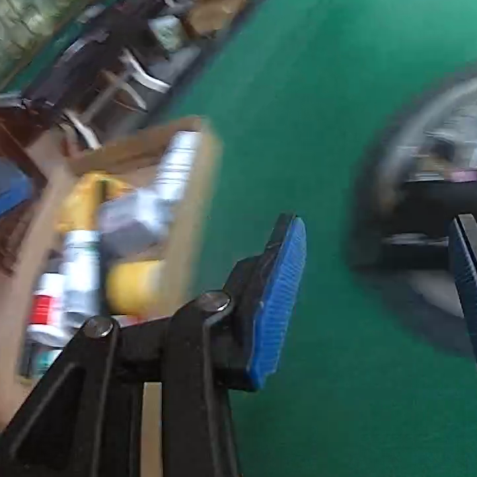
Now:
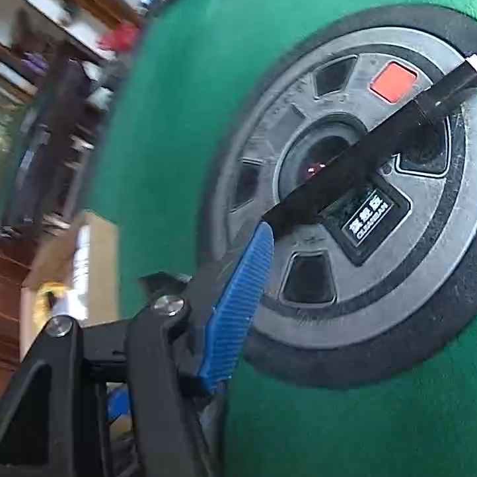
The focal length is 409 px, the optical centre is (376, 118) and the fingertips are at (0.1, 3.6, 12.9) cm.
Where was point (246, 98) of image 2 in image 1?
[437, 82]
